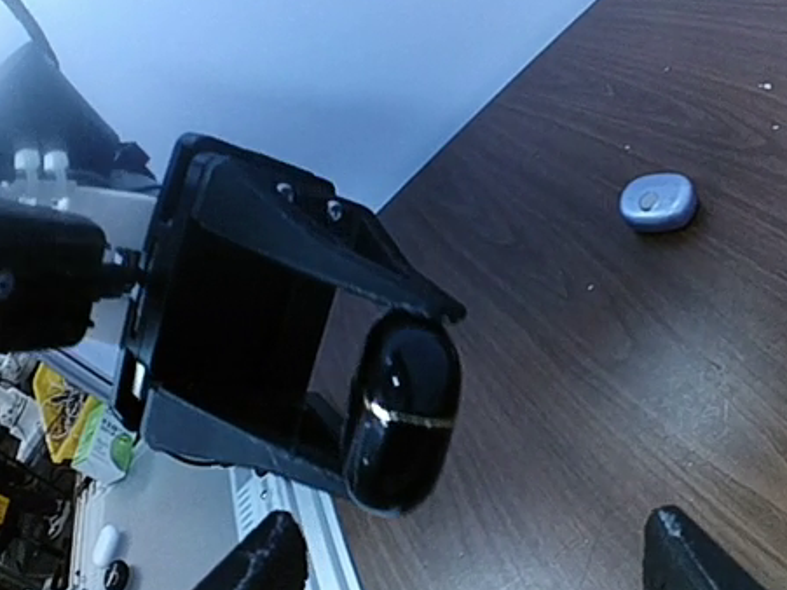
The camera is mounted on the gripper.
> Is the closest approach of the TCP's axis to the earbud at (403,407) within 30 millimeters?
Yes
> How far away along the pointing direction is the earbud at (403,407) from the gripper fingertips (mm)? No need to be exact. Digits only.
36
